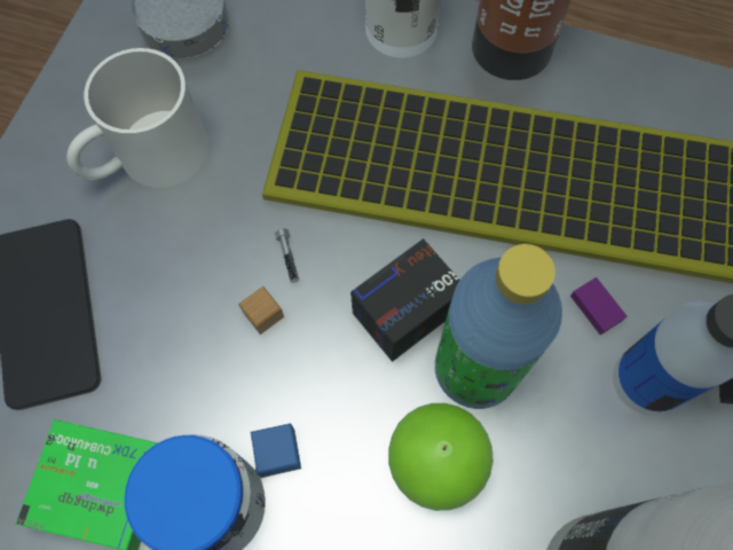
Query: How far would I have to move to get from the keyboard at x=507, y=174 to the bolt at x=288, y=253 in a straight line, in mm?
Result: About 199 mm.
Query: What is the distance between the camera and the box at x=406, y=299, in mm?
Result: About 561 mm.
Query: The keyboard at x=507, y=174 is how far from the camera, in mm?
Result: About 641 mm.
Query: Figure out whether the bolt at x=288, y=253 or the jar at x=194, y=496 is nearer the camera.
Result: The jar.
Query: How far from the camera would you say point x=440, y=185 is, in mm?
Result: About 638 mm.
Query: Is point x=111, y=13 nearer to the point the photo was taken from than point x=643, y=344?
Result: No.
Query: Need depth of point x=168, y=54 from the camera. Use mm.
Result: About 698 mm.
